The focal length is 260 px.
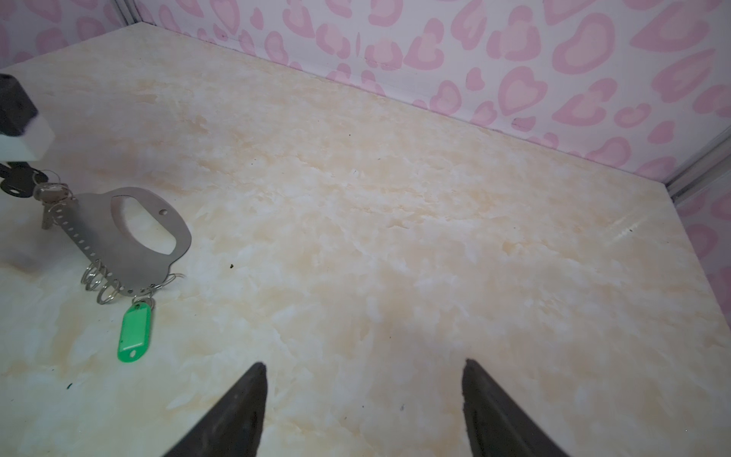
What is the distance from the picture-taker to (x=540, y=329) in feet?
0.860

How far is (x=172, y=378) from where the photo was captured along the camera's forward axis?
211mm

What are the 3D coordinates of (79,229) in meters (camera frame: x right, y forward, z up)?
(-0.312, 0.281, 0.001)

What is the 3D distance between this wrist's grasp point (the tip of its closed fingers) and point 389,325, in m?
0.163

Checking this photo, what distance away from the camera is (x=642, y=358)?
0.255 metres

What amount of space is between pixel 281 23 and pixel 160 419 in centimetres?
61.5

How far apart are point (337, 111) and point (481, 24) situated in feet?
0.850

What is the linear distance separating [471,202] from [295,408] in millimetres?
307

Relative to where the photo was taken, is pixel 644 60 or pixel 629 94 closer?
pixel 644 60

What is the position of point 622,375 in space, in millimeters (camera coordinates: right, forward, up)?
(248, 244, -130)

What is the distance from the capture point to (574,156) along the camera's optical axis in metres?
0.474

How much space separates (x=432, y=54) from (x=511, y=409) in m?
0.516

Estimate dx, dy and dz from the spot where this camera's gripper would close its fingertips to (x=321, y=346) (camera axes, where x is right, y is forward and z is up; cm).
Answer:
(-3.7, 14.1, -5.0)

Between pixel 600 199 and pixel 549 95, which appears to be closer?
pixel 600 199

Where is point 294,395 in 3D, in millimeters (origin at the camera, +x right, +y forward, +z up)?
(-57, 212, -129)

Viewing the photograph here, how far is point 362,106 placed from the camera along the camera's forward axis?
1.549 feet

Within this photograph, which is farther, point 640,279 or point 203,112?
point 203,112

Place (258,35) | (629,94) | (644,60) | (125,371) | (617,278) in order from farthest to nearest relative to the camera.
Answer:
(258,35) → (629,94) → (644,60) → (617,278) → (125,371)

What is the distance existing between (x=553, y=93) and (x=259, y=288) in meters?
0.525

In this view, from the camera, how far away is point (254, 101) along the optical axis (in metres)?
0.452

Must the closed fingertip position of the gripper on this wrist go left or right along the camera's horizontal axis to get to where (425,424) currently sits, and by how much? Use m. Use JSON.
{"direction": "right", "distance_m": 0.052}

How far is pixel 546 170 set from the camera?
0.412 meters

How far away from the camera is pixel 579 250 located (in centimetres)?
32.6

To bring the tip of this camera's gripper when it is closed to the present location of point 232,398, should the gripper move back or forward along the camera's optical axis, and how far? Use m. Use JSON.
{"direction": "back", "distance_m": 0.021}

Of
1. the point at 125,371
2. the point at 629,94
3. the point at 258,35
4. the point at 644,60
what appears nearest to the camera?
the point at 125,371

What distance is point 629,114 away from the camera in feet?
1.326

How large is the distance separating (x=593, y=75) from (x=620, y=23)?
0.201ft
